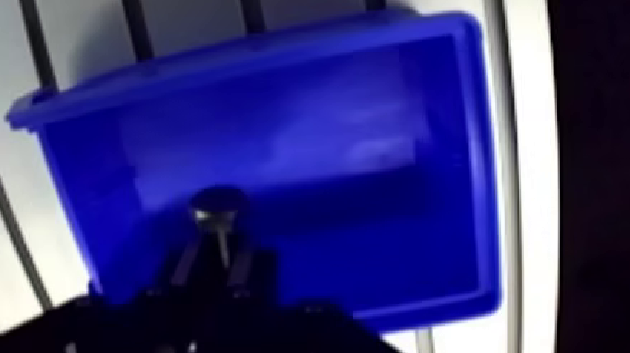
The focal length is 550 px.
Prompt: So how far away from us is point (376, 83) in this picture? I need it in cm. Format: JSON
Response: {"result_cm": 22.7}

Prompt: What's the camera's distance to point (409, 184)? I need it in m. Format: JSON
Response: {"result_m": 0.242}

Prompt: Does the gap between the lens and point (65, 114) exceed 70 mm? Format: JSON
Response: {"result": true}

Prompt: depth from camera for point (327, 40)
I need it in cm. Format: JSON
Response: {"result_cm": 15.5}

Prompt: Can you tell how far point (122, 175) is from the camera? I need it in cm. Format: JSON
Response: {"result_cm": 23.7}

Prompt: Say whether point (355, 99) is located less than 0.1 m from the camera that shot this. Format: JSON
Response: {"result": false}

